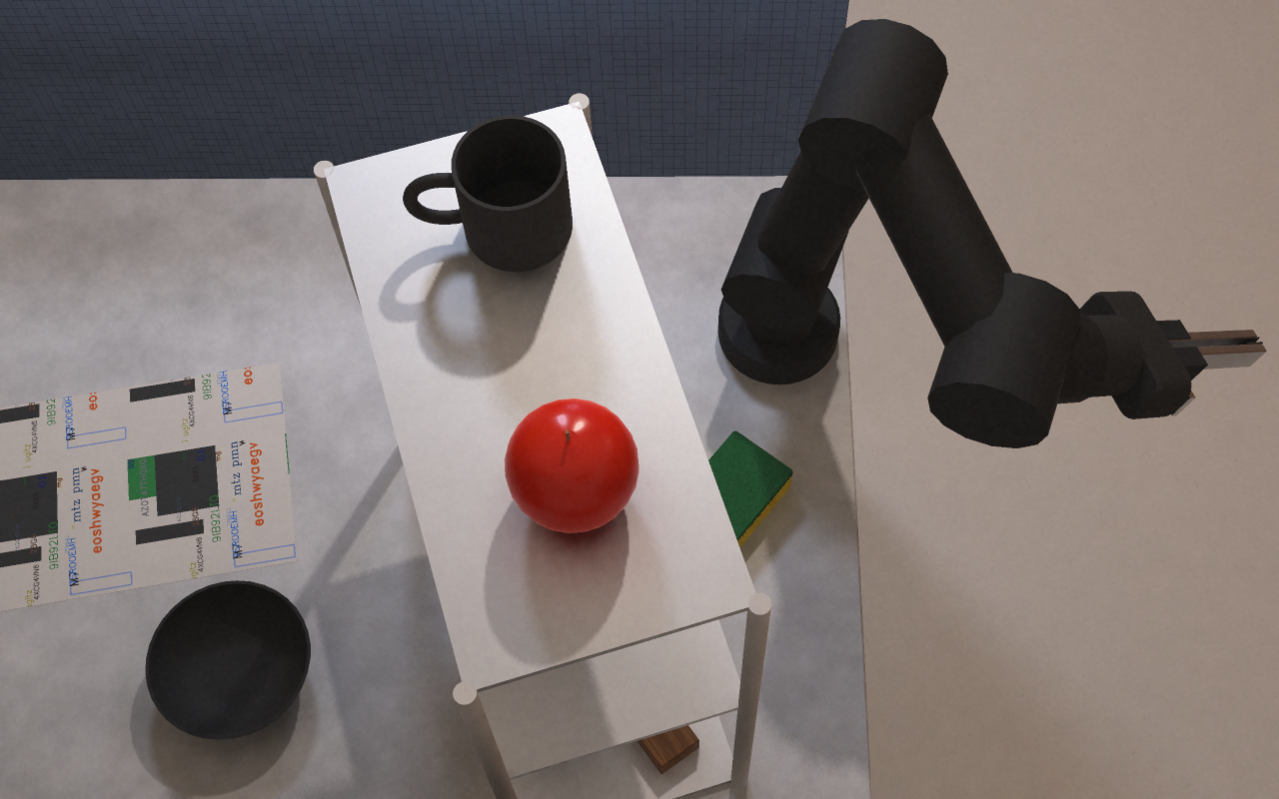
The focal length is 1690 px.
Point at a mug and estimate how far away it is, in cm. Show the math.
Pixel: (505, 178)
Edge pixels: (453, 153), (571, 230)
Size in pixels = sqrt((571 - 453)^2 + (230 - 153)^2) = 141 px
True size: about 9.6 cm
Distance from the camera = focal length * true size / size in pixels = 1690 * 9.6 / 141 = 115.1 cm
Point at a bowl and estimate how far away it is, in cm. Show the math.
Pixel: (228, 660)
Edge pixels: (168, 720), (288, 600)
Size in pixels = sqrt((288 - 168)^2 + (720 - 600)^2) = 170 px
True size: about 14.3 cm
Distance from the camera = focal length * true size / size in pixels = 1690 * 14.3 / 170 = 142.2 cm
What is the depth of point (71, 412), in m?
1.624
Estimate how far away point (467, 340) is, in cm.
114.3
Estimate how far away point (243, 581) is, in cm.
149.5
